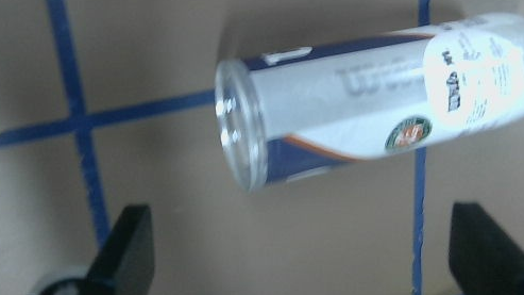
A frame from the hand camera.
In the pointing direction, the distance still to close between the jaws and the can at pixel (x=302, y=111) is 10.9 centimeters.
